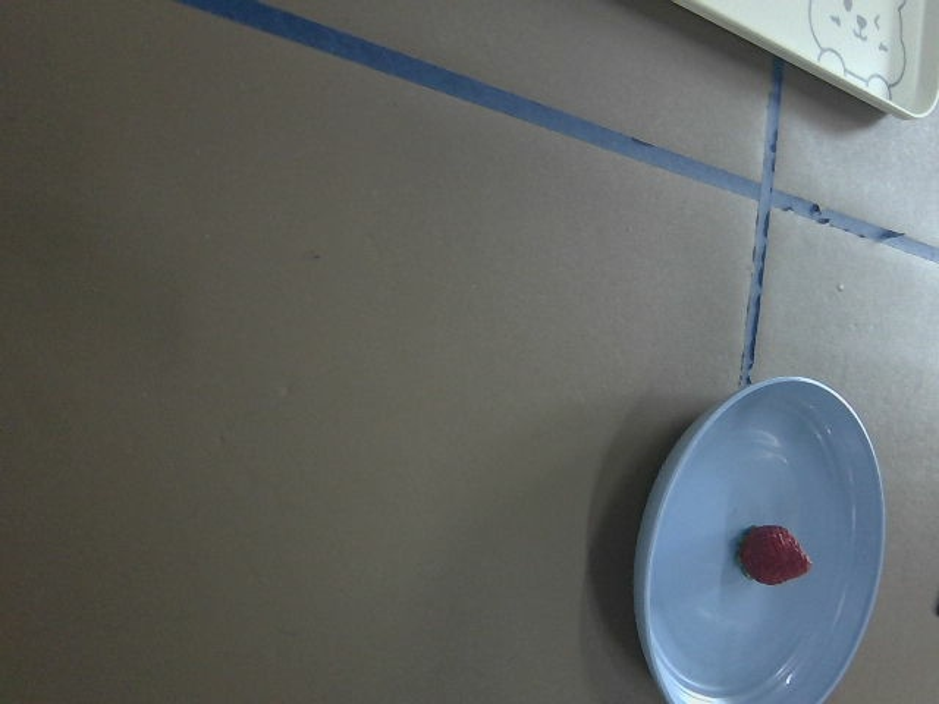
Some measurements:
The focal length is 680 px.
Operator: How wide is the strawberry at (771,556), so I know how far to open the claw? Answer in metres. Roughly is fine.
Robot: Approximately 0.03 m
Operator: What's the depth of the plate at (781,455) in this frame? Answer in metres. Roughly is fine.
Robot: Approximately 0.40 m
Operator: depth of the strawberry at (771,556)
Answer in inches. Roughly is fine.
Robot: Approximately 15 in
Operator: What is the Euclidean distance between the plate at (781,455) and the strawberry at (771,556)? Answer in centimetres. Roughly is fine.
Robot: Approximately 6 cm
